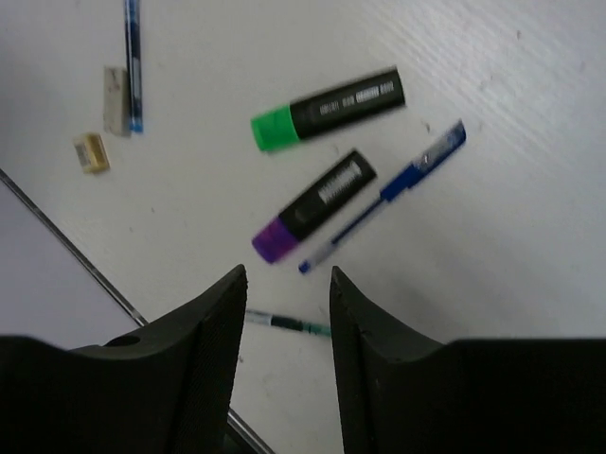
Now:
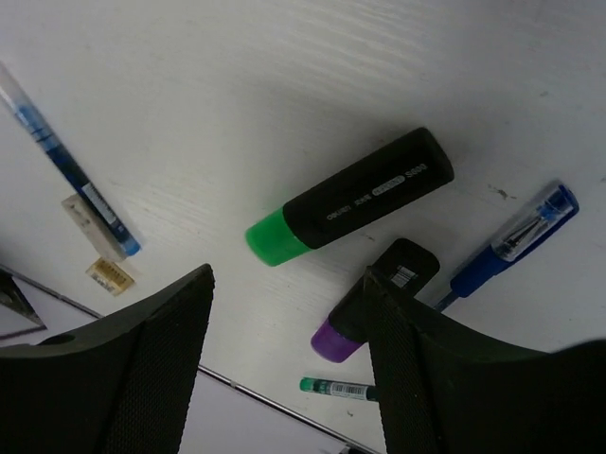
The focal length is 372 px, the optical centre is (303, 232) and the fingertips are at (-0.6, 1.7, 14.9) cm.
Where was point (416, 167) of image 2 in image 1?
[387, 83]
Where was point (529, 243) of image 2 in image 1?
[437, 157]
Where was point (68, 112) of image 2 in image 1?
out of view
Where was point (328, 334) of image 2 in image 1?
[272, 229]
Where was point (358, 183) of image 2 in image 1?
[348, 87]
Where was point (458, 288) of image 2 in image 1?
[385, 192]
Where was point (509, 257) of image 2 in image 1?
[423, 166]
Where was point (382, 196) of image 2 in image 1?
[360, 105]
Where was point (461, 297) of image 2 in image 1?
[385, 200]
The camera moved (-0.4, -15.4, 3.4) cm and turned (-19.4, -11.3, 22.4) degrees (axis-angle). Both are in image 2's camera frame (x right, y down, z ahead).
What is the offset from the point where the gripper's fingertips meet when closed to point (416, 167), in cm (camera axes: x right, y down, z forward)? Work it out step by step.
Match in image 1: (387, 83)
Lens distortion: small
Corrected for the turn = (387, 83) rotated by (19.4, 11.3, -22.4) degrees = (385, -154)
Parallax in y = -154 - 167 = -321 px
Pixels from centre = -154 - 232 = -386 px
Depth = (focal length · move down - pixels from centre · move ahead) / parallax = (372 · (-15.4) - (-386) · 3.4) / (-321) = (-5728.8 - (-1312.4)) / (-321) = -4416.4 / (-321) = 13.8 cm
Right of the camera = (x - centre x) · depth / focal length = (416 - 303) · 13.8 / 372 = 4.2 cm
Down from the camera = (y - centre y) · depth / focal length = (167 - 232) · 13.8 / 372 = -2.4 cm
From the fingertips = (right, down, depth) - fingertips = (4.2, -2.4, 13.8) - (-0.6, 1.7, 14.9) = (4.8, -4.1, -1.1) cm
Would closing now pinch that exact spot? no
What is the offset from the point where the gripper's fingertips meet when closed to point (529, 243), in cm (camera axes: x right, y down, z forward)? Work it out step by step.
Match in image 1: (437, 157)
Lens distortion: small
Corrected for the turn = (437, 157) rotated by (19.4, 11.3, -22.4) degrees = (479, -82)
Parallax in y = -82 - 243 = -325 px
Pixels from centre = -82 - 232 = -314 px
Depth = (focal length · move down - pixels from centre · move ahead) / parallax = (372 · (-15.4) - (-314) · 3.4) / (-325) = (-5728.8 - (-1067.6)) / (-325) = -4661.2 / (-325) = 14.3 cm
Right of the camera = (x - centre x) · depth / focal length = (529 - 303) · 14.3 / 372 = 8.7 cm
Down from the camera = (y - centre y) · depth / focal length = (243 - 232) · 14.3 / 372 = 0.4 cm
From the fingertips = (right, down, depth) - fingertips = (8.7, 0.4, 14.3) - (-0.6, 1.7, 14.9) = (9.3, -1.3, -0.6) cm
Would closing now pinch that exact spot? no
